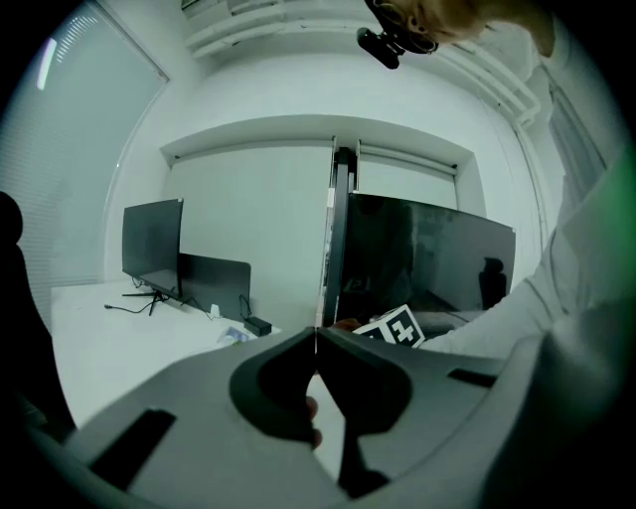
### closer to camera: the surface at 409,134 or the surface at 425,326?
The surface at 425,326

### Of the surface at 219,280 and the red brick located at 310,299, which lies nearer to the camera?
No red brick in view, so I can't say.

### How far into the scene is the monitor located at 427,249, counting from the camera, in centimetres?
31.5 cm

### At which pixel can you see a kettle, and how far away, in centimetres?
I can't spot any kettle.

